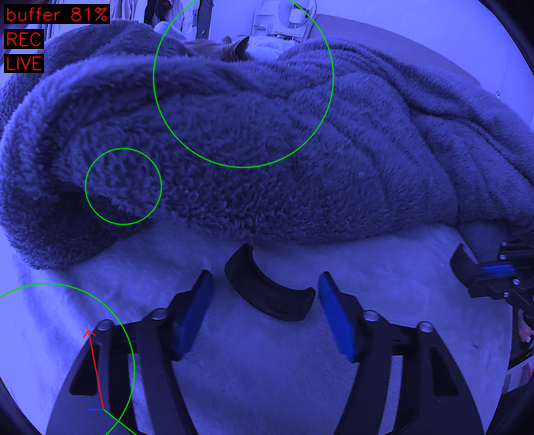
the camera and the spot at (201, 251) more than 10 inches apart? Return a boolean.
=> false
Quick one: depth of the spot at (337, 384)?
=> 3.1 inches, roughly.
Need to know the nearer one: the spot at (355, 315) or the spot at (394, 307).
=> It's the spot at (355, 315).
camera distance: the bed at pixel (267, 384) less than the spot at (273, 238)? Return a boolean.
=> true
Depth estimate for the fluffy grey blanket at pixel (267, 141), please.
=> The camera is 3.6 inches from the fluffy grey blanket at pixel (267, 141).
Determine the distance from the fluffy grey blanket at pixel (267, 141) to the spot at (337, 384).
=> Somewhere around 5.1 inches.
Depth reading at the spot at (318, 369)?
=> Maybe 3.4 inches.
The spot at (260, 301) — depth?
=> 4.3 inches, roughly.
